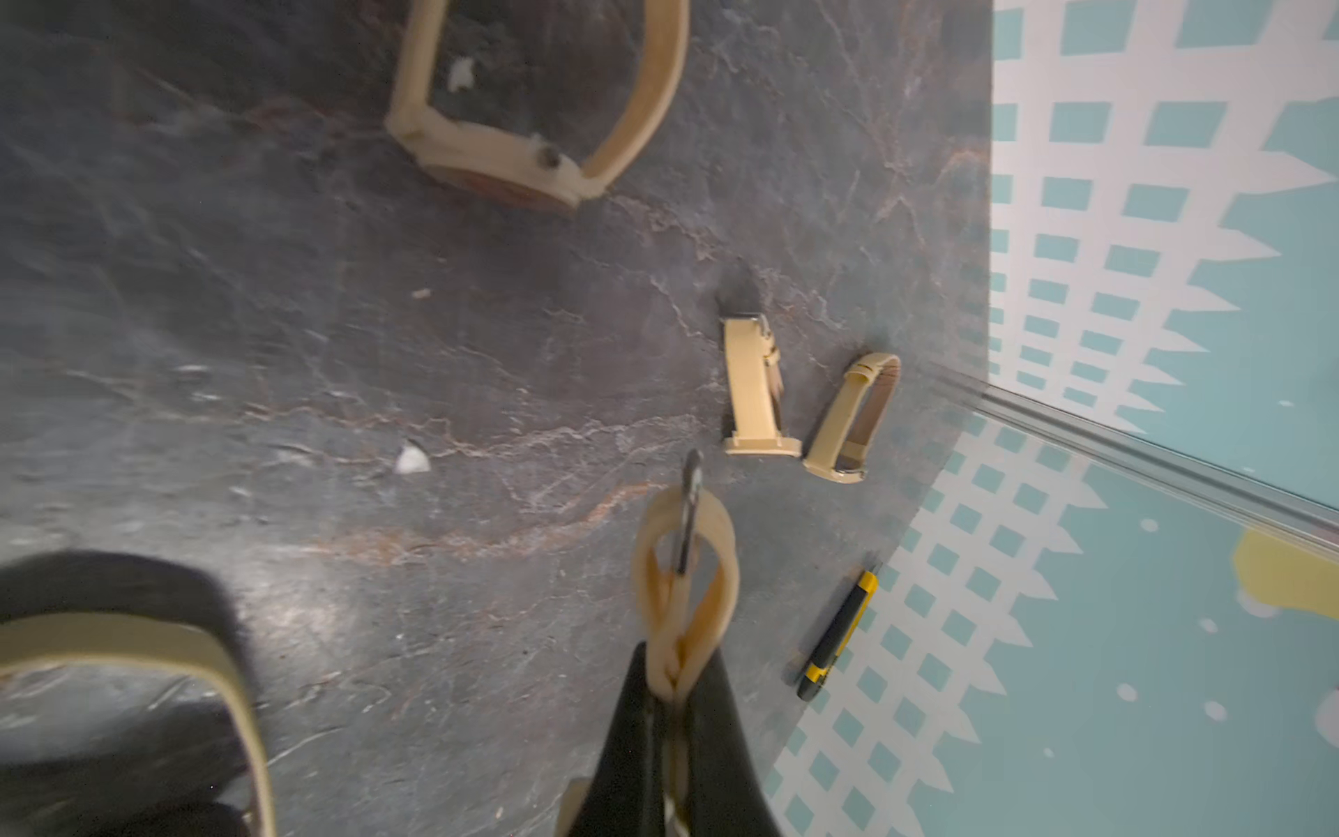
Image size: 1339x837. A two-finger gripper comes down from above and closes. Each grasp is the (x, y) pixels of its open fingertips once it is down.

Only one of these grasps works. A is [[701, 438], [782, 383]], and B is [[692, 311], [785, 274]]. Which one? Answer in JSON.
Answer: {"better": "A", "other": "slips"}

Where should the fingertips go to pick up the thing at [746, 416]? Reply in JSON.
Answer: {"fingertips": [[702, 405], [782, 354]]}

